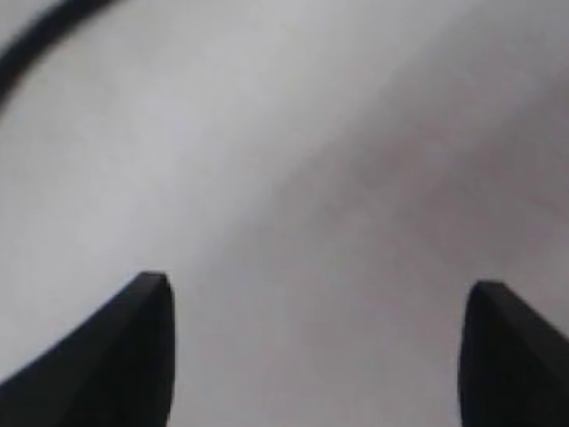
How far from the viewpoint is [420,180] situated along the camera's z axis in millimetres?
169

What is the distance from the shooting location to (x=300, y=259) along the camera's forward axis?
179mm

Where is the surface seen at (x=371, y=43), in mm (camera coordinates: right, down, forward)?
(19, -37, 165)

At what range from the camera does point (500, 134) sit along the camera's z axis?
16.3cm

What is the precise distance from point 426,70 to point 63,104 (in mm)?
85

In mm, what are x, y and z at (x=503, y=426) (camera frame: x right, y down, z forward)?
(28, 27, 101)

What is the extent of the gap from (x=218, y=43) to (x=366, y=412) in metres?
0.09

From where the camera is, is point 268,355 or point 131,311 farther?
point 268,355

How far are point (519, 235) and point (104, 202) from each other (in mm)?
95

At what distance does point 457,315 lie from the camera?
0.17m

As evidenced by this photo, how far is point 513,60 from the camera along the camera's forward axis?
0.16 m

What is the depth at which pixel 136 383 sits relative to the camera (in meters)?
0.10

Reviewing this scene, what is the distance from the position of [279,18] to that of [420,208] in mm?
52

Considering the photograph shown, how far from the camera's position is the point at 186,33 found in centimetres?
17.2

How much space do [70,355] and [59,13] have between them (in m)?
0.11

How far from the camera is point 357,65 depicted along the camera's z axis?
166 millimetres

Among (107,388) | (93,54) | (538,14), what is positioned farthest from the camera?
(93,54)

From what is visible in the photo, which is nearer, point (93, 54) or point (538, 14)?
point (538, 14)

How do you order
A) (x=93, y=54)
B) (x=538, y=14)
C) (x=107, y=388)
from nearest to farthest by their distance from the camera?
1. (x=107, y=388)
2. (x=538, y=14)
3. (x=93, y=54)

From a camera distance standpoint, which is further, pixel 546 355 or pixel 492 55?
pixel 492 55

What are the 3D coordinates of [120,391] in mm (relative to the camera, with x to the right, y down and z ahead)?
(-19, 21, 94)

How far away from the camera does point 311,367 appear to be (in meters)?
0.18

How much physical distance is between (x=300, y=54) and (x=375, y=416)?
84 millimetres
